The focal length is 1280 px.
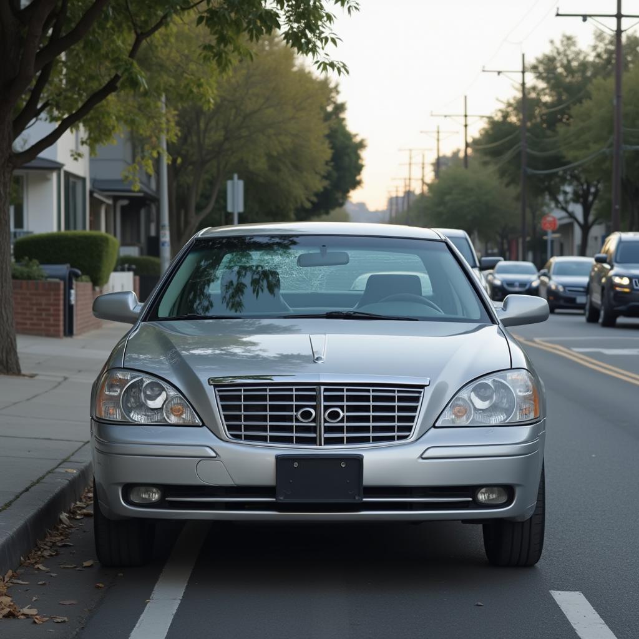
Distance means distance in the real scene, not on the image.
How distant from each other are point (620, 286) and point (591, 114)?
36.3 metres

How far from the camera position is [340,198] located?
2781 inches

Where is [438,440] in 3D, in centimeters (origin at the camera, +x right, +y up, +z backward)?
(49, -50, -530)

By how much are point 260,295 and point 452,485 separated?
5.48ft

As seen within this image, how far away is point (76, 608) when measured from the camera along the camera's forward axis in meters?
5.25

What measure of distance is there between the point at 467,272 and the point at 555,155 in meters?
67.6

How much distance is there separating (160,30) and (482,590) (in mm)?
13459

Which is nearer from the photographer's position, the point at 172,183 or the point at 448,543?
the point at 448,543

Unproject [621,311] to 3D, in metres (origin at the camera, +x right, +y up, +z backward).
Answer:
(5.91, 0.15, -25.00)

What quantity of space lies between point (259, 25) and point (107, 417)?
894 cm

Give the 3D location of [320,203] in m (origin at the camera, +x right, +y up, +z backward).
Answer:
(0.05, 6.22, -68.19)

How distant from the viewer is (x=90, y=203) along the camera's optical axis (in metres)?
40.1

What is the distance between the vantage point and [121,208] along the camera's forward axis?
48.4 m

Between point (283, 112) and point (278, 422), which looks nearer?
point (278, 422)

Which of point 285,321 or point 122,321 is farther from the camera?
point 122,321

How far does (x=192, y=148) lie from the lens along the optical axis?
45.7m

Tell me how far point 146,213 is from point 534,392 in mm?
49149

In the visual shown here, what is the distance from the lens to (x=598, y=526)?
6949 millimetres

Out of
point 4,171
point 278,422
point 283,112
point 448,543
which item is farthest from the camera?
point 283,112

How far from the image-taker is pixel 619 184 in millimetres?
42594

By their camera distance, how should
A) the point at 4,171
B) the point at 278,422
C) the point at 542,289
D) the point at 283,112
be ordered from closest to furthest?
the point at 278,422, the point at 4,171, the point at 542,289, the point at 283,112

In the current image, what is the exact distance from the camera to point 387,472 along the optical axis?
523cm

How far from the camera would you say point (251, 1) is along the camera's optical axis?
13422 millimetres
